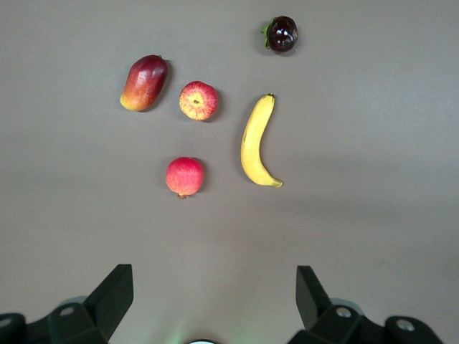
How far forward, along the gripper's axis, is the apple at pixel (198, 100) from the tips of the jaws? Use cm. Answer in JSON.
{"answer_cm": 37.1}

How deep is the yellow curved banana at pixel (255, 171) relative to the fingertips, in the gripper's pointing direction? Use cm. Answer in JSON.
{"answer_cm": 41.1}

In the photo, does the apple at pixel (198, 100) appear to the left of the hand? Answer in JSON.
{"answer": true}

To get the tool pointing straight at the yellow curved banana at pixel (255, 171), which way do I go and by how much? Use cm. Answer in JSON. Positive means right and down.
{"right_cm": 5.8, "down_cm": -3.4}

